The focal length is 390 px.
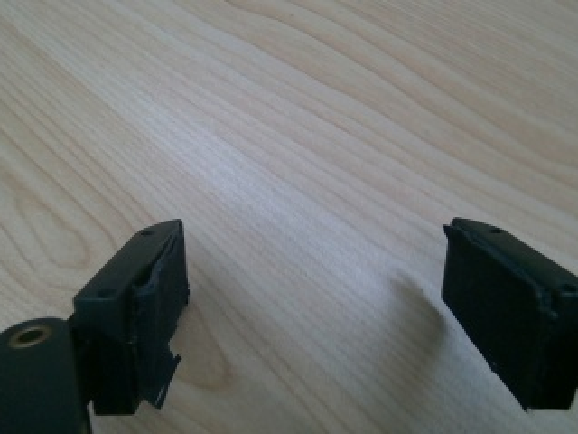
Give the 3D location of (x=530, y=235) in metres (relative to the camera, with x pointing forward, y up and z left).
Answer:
(0.124, -0.006, -0.076)

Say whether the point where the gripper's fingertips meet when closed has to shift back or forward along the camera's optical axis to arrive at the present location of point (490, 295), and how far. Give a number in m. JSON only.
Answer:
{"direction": "back", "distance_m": 0.036}

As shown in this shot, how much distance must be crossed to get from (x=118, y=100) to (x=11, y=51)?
4.7 centimetres

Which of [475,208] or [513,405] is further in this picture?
[475,208]

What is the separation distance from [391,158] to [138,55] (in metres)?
0.100

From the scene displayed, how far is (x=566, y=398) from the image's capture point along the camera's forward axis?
0.218ft

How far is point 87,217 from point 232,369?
0.061 metres

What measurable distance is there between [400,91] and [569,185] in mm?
66

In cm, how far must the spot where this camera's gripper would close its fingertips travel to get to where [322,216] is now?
1.1

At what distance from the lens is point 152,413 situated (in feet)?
0.305

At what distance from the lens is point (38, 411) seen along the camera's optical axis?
4.6 centimetres

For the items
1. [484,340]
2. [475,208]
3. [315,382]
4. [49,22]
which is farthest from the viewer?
[49,22]

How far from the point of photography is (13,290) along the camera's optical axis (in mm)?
103

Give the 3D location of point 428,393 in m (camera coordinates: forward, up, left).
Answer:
(0.100, -0.045, -0.036)

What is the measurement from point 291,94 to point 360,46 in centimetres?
4.0

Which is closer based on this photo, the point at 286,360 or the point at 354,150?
the point at 286,360

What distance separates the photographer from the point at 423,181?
0.130 m

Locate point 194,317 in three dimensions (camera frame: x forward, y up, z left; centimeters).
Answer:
(10.4, -2.7, 2.5)

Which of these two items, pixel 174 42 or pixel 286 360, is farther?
pixel 174 42

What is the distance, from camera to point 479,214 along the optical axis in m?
0.126

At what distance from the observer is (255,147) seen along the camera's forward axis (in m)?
0.130

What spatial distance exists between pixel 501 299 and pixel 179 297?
6.4 cm

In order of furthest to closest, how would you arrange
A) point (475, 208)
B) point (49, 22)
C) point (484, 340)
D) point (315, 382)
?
point (49, 22)
point (475, 208)
point (315, 382)
point (484, 340)

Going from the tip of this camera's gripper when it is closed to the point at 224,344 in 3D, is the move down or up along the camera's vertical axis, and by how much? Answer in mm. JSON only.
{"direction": "down", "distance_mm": 27}

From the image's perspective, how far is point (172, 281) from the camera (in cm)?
7.8

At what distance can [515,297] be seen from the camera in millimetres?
69

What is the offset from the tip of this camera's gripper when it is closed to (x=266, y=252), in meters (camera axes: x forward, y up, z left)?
(0.001, -0.004, 0.014)
